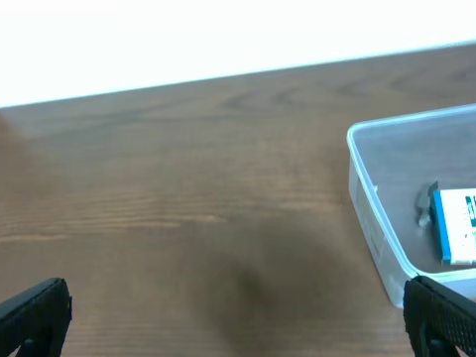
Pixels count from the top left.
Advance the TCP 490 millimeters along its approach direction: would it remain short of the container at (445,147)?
no
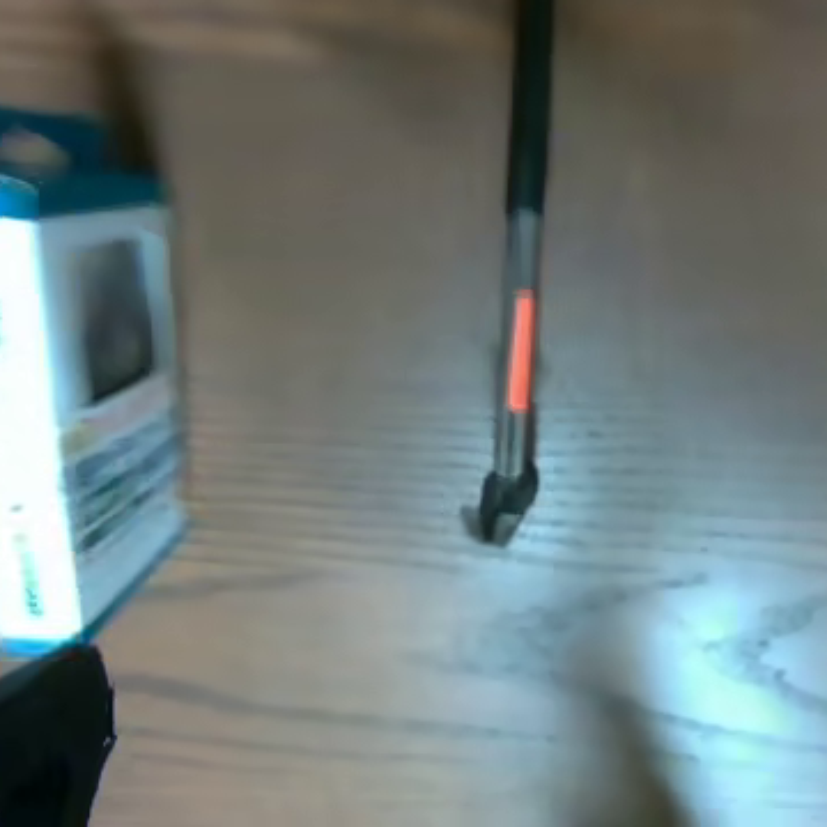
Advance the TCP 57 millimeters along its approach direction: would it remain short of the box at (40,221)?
yes
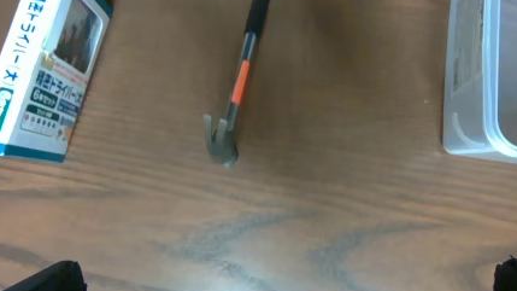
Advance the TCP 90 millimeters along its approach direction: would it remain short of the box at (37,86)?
yes
